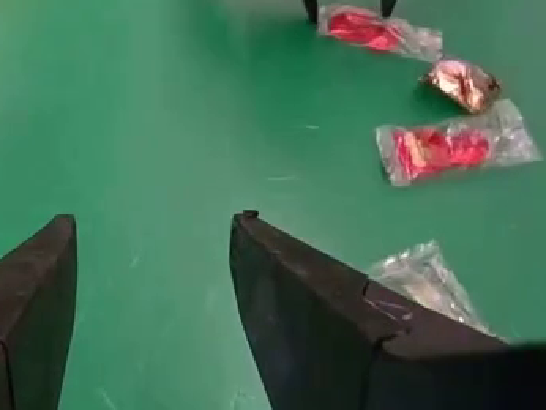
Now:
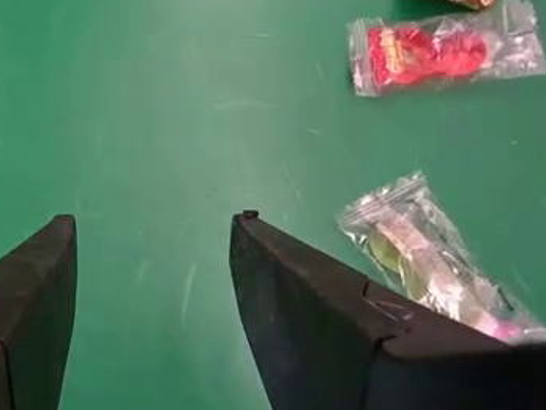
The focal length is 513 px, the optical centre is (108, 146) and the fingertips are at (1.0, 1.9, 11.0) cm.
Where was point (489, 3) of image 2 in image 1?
[485, 107]
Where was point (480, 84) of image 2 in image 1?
[488, 172]
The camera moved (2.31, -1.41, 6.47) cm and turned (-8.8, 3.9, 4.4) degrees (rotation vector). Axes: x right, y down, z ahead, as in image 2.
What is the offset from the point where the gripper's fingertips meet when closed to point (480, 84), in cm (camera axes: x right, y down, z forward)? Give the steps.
Same point in image 1: (488, 172)
Lens distortion: small
Without the rotation = (488, 172) rotated by (8.8, -3.9, -4.4) degrees = (437, 67)
Parallax in x = 437 - 480 = -43 px
Pixels from centre = 437 - 108 = 329 px
Depth = (focal length * move right - pixels from centre * move ahead) / parallax = (513 * 2.31 - 329 * 6.47) / (-43) = (1185.03 - 2128.63) / (-43) = -943.6 / (-43) = 21.9 cm
Right of the camera ~ 16.1 cm
Down from the camera ~ -2.7 cm
Offset = (right, down, depth) - fingertips = (16.1, -2.7, 21.9) - (1.0, 1.9, 11.0) = (15.1, -4.6, 10.9) cm
Between the fingers? no
